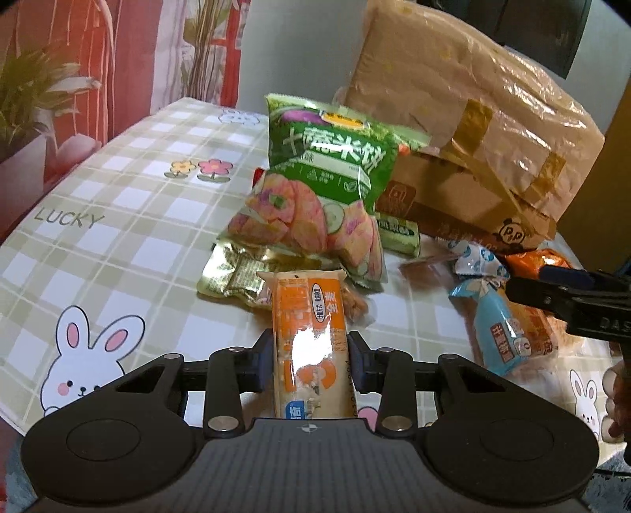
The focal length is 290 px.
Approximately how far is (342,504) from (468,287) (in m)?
0.250

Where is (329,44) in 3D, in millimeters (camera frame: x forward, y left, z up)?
(1078, -90, 1022)

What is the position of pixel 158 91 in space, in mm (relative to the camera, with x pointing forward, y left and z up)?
(438, 289, 336)

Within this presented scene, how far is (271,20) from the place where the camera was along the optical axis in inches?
32.99

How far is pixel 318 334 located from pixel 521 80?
27.7cm

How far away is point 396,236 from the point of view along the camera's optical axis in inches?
10.96

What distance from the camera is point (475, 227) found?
0.299m

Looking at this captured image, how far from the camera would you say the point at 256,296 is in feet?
0.694

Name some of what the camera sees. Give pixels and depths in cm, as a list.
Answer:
- checked tablecloth [118,221]: 23.1 cm
- long orange snack bar packet [307,307]: 15.0 cm
- green rice-cracker bag [327,169]: 19.5 cm
- gold packet [232,272]: 22.0 cm

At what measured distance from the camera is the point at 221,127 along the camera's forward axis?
1.337 feet

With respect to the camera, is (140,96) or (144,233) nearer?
(144,233)

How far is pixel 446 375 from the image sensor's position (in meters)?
0.080

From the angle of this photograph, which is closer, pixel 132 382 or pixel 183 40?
pixel 132 382

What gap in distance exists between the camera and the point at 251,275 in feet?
0.735

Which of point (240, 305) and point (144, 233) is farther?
point (144, 233)

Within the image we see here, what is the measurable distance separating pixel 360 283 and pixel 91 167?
343 millimetres

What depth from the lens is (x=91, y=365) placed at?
0.477 feet

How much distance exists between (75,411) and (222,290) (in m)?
0.159
